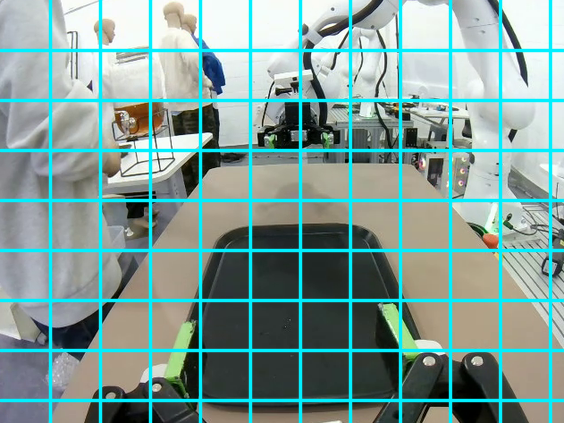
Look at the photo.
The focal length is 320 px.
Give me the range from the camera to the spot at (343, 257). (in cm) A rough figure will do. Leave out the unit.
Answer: 49
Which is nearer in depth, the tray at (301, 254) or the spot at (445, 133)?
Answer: tray at (301, 254)
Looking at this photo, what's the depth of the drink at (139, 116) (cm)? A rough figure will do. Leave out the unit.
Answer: 84
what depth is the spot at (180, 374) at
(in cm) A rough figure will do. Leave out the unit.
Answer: 9
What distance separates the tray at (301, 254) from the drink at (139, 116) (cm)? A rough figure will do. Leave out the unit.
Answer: 65
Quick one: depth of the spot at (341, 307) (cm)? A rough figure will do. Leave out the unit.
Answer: 39
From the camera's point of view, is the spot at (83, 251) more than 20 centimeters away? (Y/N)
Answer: Y
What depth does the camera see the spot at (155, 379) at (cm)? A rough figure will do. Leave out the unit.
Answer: 9
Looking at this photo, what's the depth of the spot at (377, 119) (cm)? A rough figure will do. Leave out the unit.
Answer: 229
